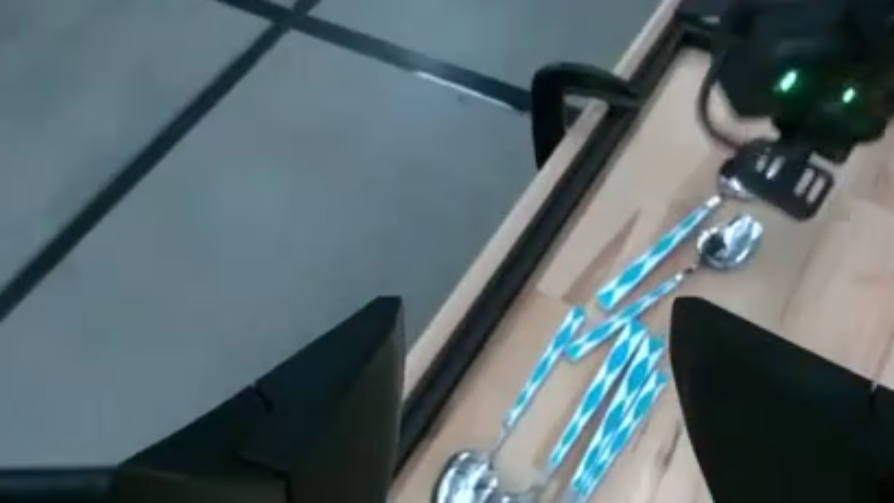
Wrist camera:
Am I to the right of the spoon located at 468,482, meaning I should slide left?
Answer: Yes
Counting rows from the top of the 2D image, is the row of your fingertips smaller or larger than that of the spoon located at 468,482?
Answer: Smaller
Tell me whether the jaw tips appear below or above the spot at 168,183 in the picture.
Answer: Below
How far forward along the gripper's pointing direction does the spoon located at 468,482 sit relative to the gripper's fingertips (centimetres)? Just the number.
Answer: 27.6
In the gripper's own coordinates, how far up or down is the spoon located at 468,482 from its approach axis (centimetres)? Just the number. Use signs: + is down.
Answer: 27.1
